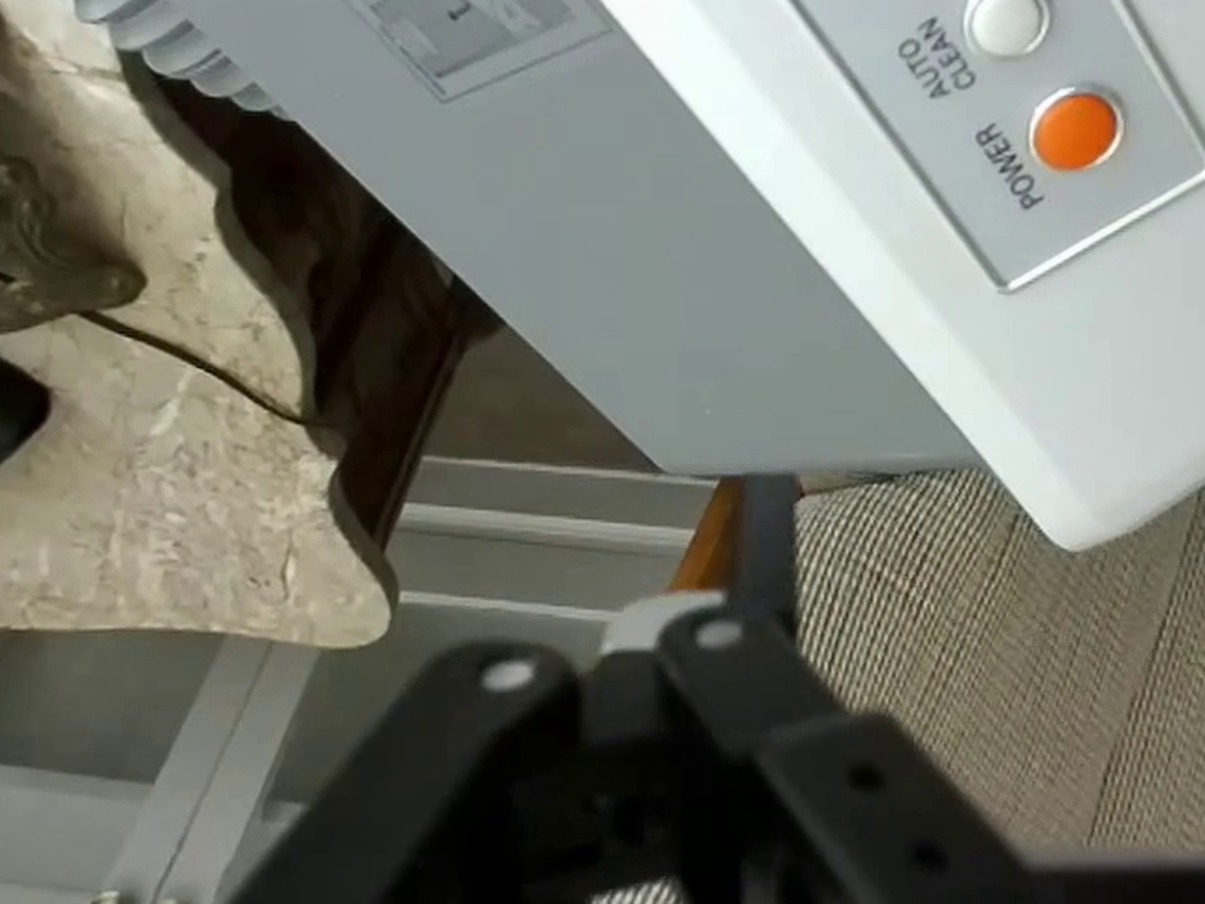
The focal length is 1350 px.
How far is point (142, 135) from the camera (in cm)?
59.4
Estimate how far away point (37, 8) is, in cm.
55.6
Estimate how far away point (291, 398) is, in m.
0.710
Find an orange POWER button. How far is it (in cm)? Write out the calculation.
Pixel: (1077, 127)
Endpoints: (1034, 151), (1117, 110)
Span in the image = √((1117 − 1034)² + (151 − 110)²) = 93 px
Actual span ≈ 1.6 cm
Distance from the camera = focal length × actual span / span in the image = 1350 × 1.6 / 93 = 23.2 cm
